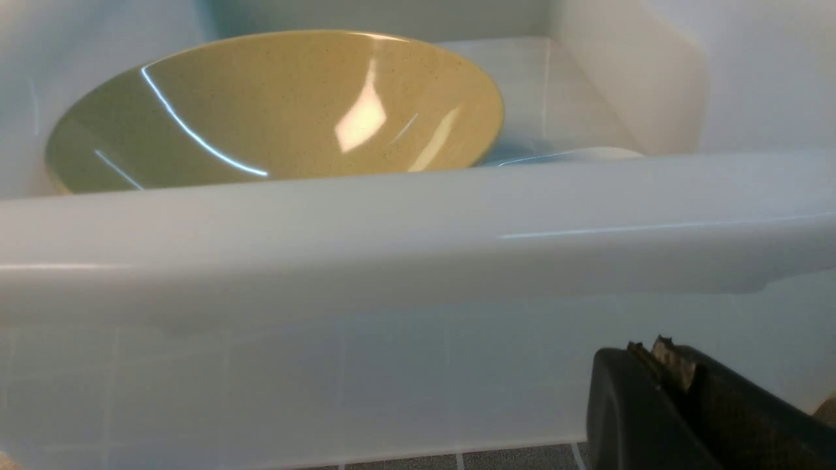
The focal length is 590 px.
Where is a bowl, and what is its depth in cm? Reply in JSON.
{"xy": [273, 111], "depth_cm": 38.3}
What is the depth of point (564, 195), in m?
0.136
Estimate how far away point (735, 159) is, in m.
0.144
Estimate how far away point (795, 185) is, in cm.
13.7
